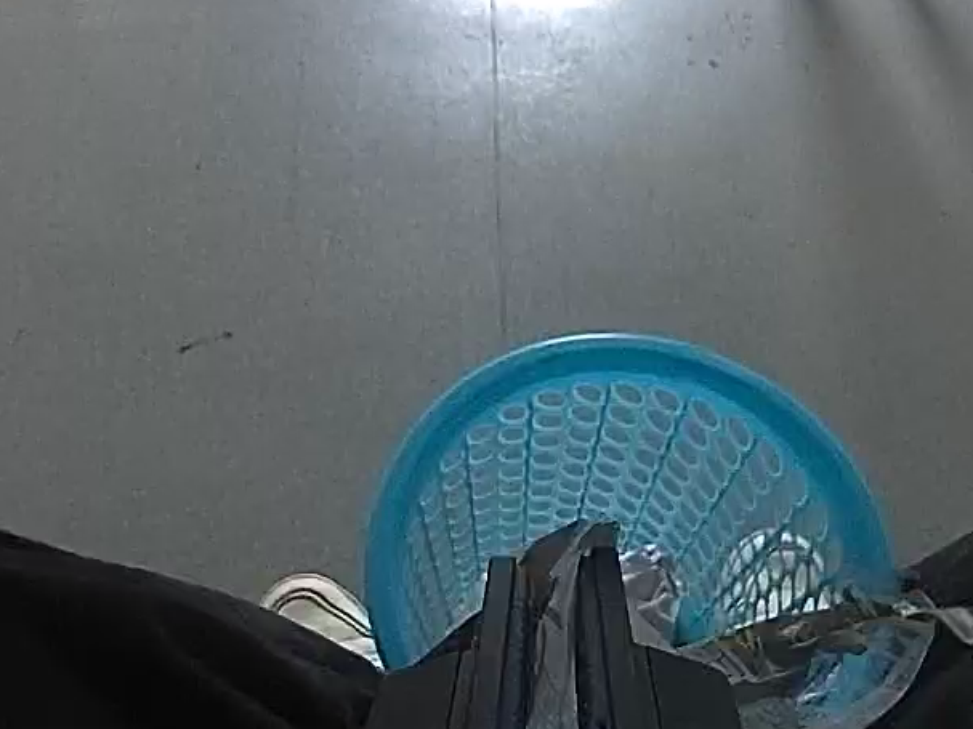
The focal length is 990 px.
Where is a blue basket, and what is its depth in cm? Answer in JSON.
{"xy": [656, 436], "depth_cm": 58.5}
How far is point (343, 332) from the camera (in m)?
0.811
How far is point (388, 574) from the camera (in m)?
0.452
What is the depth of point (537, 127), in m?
0.965
